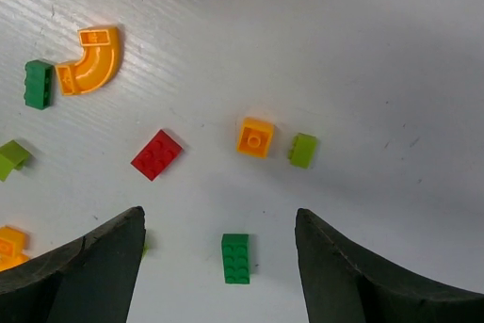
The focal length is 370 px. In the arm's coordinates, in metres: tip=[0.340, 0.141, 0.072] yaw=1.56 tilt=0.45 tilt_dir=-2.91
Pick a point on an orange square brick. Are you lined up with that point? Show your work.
Orange square brick: pixel (256, 135)
Where the gripper would land: (236, 157)
Error right in the picture ≈ 0.012 m
Error up in the picture ≈ 0.017 m
Picture right, in the arm's axes = (cos(yaw), sin(yaw)) = (cos(1.56), sin(1.56)) = (0.011, 1.000)
Picture up, in the arm's axes = (-sin(yaw), cos(yaw)) = (-1.000, 0.011)
Move = error right × picture right + error up × picture up = 0.012 × (0.011, 1.000) + 0.017 × (-1.000, 0.011) = (-0.017, 0.012) m
Goal = tip + move = (0.340, 0.141) + (-0.017, 0.012) = (0.323, 0.153) m
Length of the move = √((-0.017)² + 0.012²) = 0.021 m
Lined up (within 0.02 m)? 0.021 ≥ 0.02, so no
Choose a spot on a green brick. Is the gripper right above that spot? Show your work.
Green brick: pixel (235, 243)
Where the gripper would land: (236, 157)
Error right in the picture ≈ 0.002 m
Error up in the picture ≈ -0.052 m
Picture right, in the arm's axes = (cos(yaw), sin(yaw)) = (cos(1.56), sin(1.56)) = (0.011, 1.000)
Picture up, in the arm's axes = (-sin(yaw), cos(yaw)) = (-1.000, 0.011)
Move = error right × picture right + error up × picture up = 0.002 × (0.011, 1.000) + (-0.052) × (-1.000, 0.011) = (0.052, 0.001) m
Goal = tip + move = (0.340, 0.141) + (0.052, 0.001) = (0.392, 0.142) m
Length of the move = √(0.052² + 0.001²) = 0.052 m
Lined up (within 0.02 m)? 0.052 ≥ 0.02, so no
